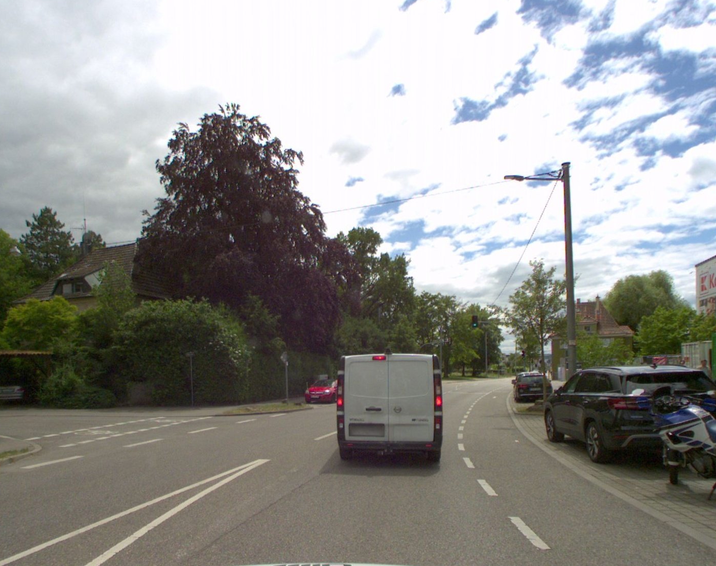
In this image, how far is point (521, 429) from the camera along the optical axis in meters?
13.7

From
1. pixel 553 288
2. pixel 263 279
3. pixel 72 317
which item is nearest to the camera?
pixel 553 288

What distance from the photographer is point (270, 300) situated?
102 ft

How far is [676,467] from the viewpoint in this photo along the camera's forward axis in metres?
7.39

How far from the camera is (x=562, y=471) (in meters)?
7.93

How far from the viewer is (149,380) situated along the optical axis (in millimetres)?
24139

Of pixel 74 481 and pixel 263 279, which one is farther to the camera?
pixel 263 279

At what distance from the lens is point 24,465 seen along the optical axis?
28.5 ft

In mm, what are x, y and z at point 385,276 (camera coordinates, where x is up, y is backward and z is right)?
(600, -59767, 2945)

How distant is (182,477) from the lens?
7.00 m

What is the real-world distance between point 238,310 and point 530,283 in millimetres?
19245

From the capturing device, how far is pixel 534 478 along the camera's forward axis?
7330 mm

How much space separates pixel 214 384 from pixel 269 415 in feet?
20.9

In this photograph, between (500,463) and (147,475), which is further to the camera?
(500,463)

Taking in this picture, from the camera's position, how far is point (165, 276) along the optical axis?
36.9m

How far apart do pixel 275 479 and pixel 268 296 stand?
82.8 feet

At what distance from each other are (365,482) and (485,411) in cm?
1459

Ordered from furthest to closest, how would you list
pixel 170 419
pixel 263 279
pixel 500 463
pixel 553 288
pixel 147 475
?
pixel 263 279 → pixel 553 288 → pixel 170 419 → pixel 500 463 → pixel 147 475

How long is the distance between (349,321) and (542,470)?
44297 millimetres

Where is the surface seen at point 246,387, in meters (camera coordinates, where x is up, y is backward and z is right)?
(-5.75, -26.85, -6.34)

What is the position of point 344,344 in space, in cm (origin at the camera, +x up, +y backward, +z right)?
(-540, -4402, -133)

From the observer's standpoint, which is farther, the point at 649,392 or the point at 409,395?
the point at 409,395

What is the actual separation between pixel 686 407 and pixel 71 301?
34.8 metres
